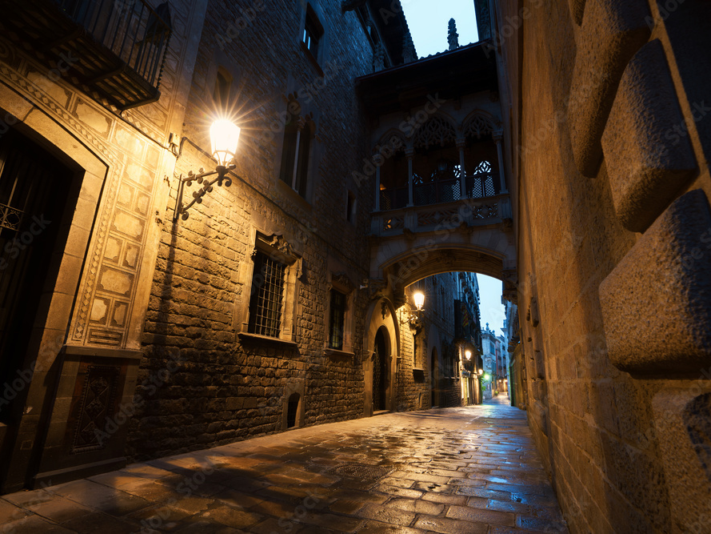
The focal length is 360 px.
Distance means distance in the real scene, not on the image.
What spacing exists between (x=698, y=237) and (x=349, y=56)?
40.9 feet

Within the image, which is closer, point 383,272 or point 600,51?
point 600,51

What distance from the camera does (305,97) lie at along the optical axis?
8.52 metres

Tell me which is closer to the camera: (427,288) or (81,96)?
(81,96)

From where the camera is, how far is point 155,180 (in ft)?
14.4

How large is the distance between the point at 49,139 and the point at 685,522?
4758 mm

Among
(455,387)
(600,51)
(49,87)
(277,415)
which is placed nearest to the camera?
(600,51)

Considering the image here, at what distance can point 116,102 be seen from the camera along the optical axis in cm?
395

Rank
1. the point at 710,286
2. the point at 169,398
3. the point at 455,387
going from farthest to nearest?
the point at 455,387 → the point at 169,398 → the point at 710,286

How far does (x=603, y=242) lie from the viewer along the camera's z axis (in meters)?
1.27

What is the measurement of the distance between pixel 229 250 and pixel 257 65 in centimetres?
381

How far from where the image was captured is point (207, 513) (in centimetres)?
252

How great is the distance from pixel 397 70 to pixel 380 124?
1808 mm

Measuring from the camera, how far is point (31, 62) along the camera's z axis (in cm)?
327

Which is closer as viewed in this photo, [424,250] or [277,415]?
[277,415]

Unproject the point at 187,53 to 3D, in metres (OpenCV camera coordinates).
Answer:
(-2.40, -3.04, 5.09)

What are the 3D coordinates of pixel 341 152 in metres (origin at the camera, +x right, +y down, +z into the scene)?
(-0.42, -3.18, 10.12)

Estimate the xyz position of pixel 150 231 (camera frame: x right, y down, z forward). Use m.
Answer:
(-2.45, -0.42, 4.25)

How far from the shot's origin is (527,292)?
572 centimetres

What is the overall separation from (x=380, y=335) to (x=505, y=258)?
4.53 metres

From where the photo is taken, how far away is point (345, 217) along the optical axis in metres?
9.94

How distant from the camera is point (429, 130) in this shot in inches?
476

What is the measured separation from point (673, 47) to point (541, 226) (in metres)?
2.56
